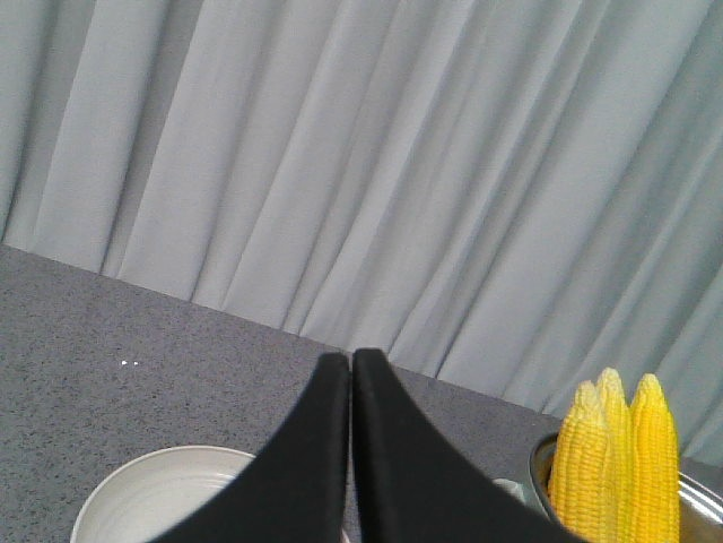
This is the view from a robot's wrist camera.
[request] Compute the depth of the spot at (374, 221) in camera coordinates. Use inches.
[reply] 28.9 inches
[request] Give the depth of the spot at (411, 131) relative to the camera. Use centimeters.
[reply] 70.0 centimeters
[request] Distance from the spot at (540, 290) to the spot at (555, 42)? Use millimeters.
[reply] 327 millimeters
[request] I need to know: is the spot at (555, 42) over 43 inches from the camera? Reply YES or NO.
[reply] NO
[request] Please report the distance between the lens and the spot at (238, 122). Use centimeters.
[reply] 70.4 centimeters
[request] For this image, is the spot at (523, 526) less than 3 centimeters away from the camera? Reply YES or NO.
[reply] NO
